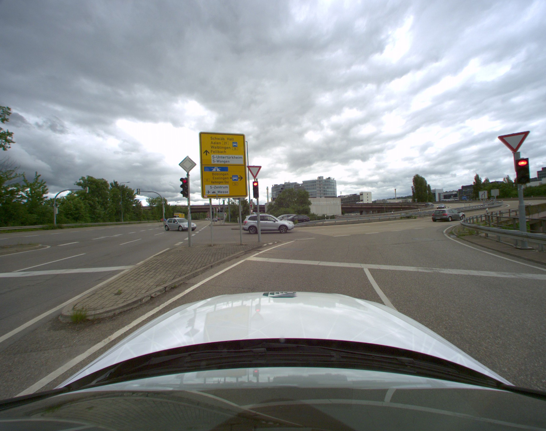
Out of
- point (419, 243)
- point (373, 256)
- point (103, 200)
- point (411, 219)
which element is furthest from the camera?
point (103, 200)

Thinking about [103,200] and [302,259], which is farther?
[103,200]

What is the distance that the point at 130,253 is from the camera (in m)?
8.97

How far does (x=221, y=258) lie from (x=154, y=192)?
36.1 m

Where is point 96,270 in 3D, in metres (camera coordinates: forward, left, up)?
(6.05, 5.34, -1.63)

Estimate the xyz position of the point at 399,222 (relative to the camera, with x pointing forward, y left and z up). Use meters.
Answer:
(26.68, -16.03, -1.00)

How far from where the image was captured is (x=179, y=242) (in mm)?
12943

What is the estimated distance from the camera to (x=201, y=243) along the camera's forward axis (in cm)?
1198

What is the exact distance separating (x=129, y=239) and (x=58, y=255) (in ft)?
20.9

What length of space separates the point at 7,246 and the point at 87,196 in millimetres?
38501

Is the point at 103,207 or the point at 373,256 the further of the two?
the point at 103,207

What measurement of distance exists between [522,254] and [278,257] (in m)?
7.98

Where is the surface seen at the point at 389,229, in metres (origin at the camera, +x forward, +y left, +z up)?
(17.85, -9.85, -1.29)

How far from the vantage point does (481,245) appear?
345 inches

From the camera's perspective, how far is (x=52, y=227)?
97.4 feet

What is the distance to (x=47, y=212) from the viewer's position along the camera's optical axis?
2993cm

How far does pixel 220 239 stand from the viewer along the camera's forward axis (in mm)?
14346

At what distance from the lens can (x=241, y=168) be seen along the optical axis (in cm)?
1047

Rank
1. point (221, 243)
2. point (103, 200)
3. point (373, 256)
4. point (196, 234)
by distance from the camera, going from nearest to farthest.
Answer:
point (373, 256) → point (221, 243) → point (196, 234) → point (103, 200)

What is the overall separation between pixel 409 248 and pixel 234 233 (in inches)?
528

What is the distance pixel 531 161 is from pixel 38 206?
50392mm

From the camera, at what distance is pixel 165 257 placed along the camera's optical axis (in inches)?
273

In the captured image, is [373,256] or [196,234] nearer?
[373,256]
